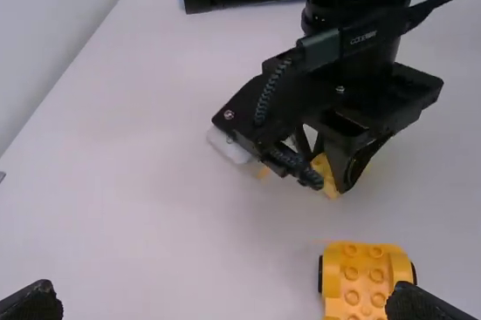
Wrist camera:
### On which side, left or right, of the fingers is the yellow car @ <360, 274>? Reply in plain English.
The side of the gripper that the yellow car @ <360, 274> is on is the right.

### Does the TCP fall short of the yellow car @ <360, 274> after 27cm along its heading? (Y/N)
N

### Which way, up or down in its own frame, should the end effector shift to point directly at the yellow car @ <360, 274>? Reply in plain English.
In gripper coordinates, the vertical direction toward the yellow car @ <360, 274> is down.

